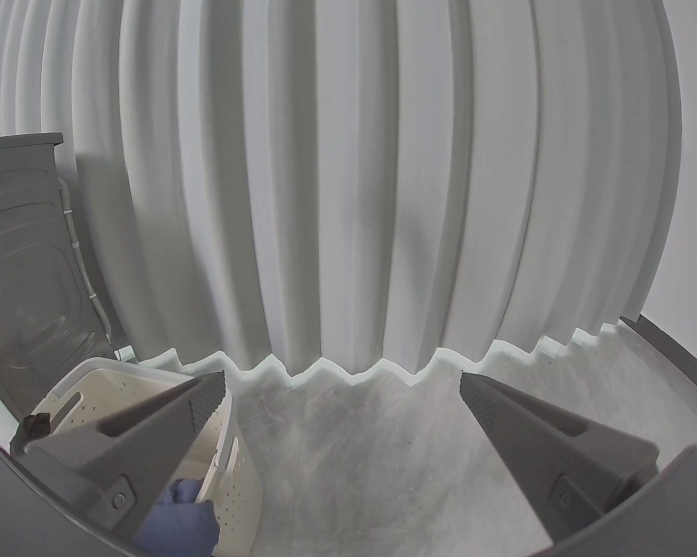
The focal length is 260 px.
Which of these is closer to the viewer: the spot at (457, 63) or the spot at (462, 173)?

the spot at (457, 63)

How far away does the spot at (403, 404) sit from the point where this was shot? Use inches.

about 29.3 inches

Which is nearer in depth, the spot at (269, 250) or the spot at (149, 383)?

the spot at (149, 383)

Which is the closer of the two, the spot at (191, 156) or the spot at (349, 31)?

the spot at (349, 31)

Distance between the spot at (349, 31) and the spot at (149, 383) please
Use inches.

about 33.5 inches

Give the 3D distance separating the spot at (191, 156) and the spot at (462, 173). Use inches.

about 27.6 inches

